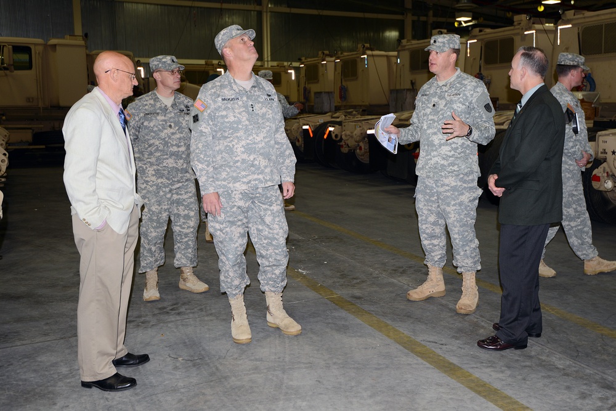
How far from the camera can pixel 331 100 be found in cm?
1498

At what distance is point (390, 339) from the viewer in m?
3.73

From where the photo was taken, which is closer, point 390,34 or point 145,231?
point 145,231

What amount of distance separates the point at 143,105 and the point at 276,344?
211 cm

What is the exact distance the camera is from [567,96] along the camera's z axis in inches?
183

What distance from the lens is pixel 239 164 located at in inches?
142

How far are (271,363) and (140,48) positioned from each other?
22461 mm

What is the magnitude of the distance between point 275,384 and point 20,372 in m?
1.43

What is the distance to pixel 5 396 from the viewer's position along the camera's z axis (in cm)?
304

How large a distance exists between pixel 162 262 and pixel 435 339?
2177mm

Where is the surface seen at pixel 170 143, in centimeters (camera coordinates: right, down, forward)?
(-105, -47, 458)

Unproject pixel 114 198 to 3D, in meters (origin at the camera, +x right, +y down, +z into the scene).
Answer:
(-0.96, -0.04, 2.96)

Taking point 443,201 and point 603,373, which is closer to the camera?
point 603,373

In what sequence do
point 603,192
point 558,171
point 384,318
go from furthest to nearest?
point 603,192
point 384,318
point 558,171

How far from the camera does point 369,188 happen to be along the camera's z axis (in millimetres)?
10344

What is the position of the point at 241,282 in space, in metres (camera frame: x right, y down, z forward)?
(-0.42, 0.48, 3.78)

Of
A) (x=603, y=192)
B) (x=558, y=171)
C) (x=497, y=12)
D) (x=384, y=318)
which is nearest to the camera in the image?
(x=558, y=171)

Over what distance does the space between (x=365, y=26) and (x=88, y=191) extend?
25.8m

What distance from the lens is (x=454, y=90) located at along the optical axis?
4.08 m

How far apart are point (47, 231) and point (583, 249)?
19.1ft

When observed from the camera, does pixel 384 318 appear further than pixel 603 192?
No

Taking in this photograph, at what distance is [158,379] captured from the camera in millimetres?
3230

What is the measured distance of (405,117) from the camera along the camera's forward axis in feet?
33.9
